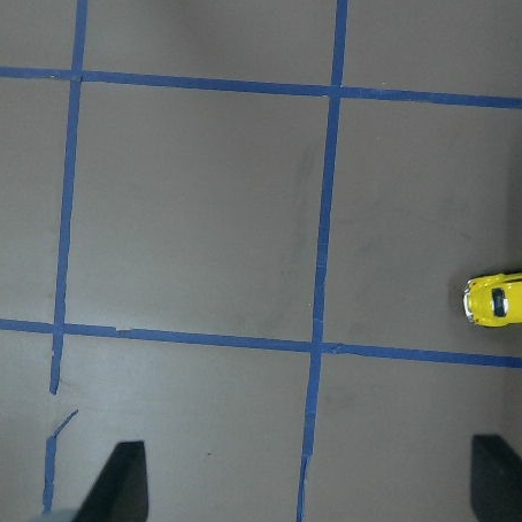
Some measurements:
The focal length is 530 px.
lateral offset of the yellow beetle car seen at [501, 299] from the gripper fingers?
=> Right: 7.6 inches
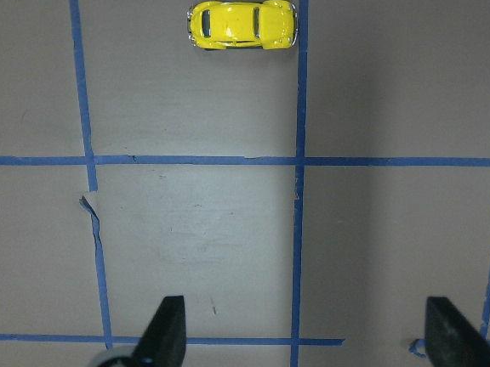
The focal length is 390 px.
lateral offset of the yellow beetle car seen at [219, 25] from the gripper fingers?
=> Left: 2.5 inches
